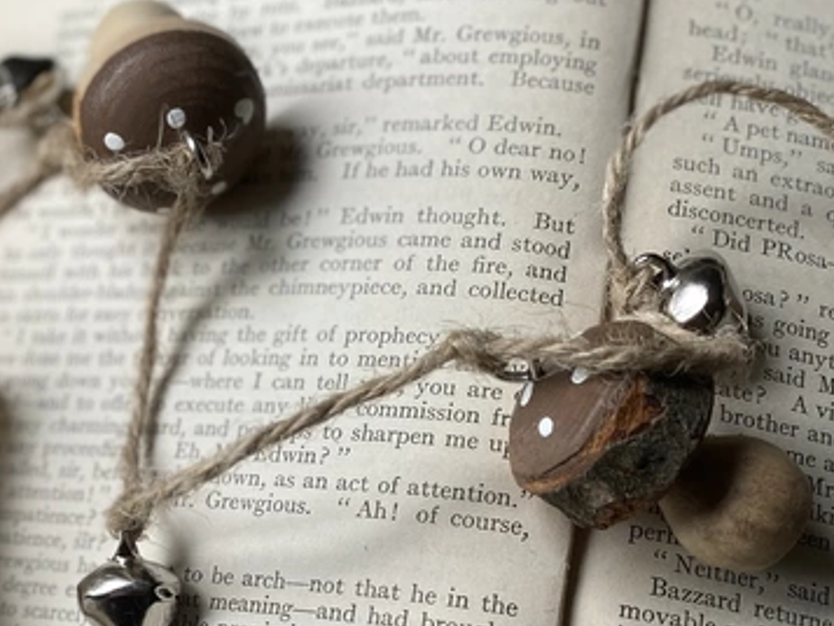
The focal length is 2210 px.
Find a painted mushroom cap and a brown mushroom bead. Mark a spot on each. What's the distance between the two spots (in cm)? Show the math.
Painted mushroom cap: pixel (606, 437), depth: about 26.7 cm
Brown mushroom bead: pixel (167, 92), depth: about 29.5 cm
Gap in the image plane: about 7.1 cm
Depth gap = 29.5 - 26.7 = 2.8 cm
Distance = sqrt(gap in the image plane^2 + depth gap^2) = sqrt(7.1^2 + 2.8^2) = 7.6 cm
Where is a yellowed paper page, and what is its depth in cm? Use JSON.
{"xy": [279, 304], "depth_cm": 30.5}
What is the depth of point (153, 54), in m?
0.297
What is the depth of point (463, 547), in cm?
28.7
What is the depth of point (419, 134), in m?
0.305
